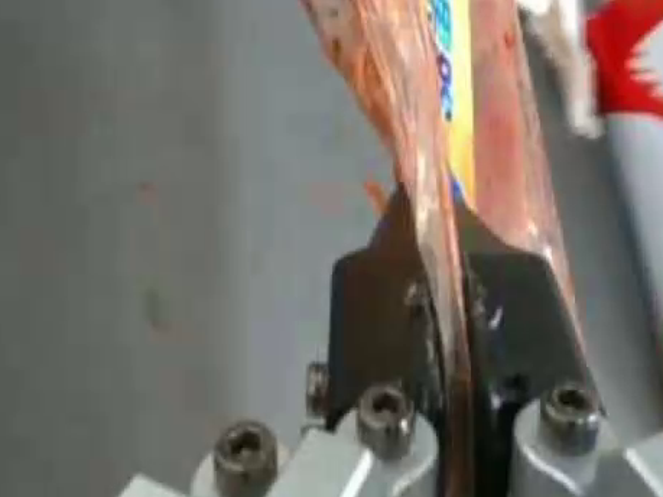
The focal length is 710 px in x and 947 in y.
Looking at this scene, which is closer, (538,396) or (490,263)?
(538,396)

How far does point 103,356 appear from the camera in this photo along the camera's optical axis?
19.0 centimetres

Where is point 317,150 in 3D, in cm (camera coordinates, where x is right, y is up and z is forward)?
(-0.5, 2.8, 26.9)

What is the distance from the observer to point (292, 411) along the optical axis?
0.224 meters

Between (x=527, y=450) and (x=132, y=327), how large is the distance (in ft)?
0.438

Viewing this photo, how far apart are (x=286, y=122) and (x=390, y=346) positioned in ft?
0.542

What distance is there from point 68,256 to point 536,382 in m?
0.135

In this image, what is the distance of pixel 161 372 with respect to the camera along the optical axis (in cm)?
19.9

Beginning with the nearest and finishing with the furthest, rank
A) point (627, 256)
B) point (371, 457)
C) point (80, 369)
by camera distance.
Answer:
point (371, 457)
point (80, 369)
point (627, 256)

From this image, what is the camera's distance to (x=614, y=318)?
1.303 feet

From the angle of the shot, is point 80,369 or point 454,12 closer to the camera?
point 454,12

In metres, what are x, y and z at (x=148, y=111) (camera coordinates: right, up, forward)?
(-0.057, 0.032, 0.222)

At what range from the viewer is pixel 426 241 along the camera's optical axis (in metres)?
0.116

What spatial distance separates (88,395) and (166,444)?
0.023 metres

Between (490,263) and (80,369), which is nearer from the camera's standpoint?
(490,263)

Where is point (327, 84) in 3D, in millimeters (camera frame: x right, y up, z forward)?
(-1, 50, 286)

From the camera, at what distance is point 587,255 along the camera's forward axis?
398 mm

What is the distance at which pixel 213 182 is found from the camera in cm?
23.1

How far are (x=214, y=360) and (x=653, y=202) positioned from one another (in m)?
0.319

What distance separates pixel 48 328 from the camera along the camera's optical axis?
182 millimetres

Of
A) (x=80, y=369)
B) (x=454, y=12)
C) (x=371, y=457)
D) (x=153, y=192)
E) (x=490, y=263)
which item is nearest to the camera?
(x=371, y=457)

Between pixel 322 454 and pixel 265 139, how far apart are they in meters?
0.174

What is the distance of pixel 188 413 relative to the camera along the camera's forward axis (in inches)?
7.91
